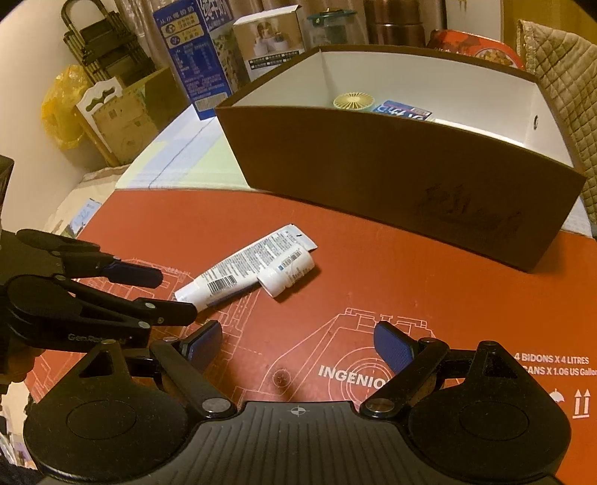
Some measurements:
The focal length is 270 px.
Prompt: How far back is pixel [502, 325] relative to pixel [127, 307], as seen by the camera?
Response: approximately 3.4 cm

Prompt: How far back is pixel [243, 246] relative to pixel [396, 298], as seen by the camera?
Response: approximately 7.3 cm

Prompt: dist pixel [396, 298] to pixel [195, 257]?
Response: approximately 21.4 cm

Prompt: How far apart, point to point, are pixel [165, 268] and pixel [127, 307]?
Response: approximately 16.5 cm

Prompt: Straight-line distance, pixel [502, 325] to pixel [243, 246]?
Response: approximately 26.0 cm

Prompt: Find the depth of pixel [165, 268].
Response: approximately 30.0 cm

